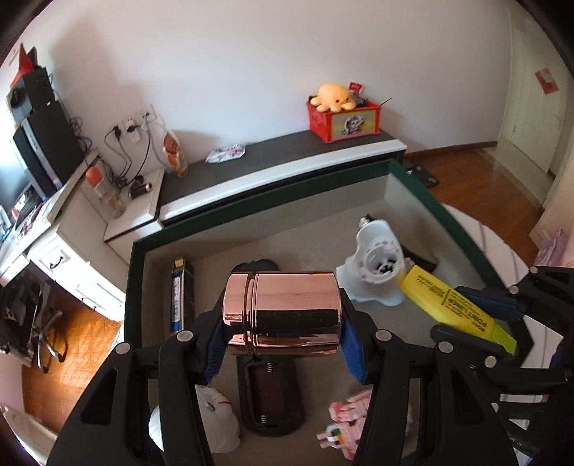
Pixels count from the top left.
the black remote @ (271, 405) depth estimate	119 mm
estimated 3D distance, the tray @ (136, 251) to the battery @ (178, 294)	59 mm
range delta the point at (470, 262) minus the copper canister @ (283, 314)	44 mm
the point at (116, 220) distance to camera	786 mm
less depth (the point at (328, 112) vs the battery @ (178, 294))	the battery @ (178, 294)
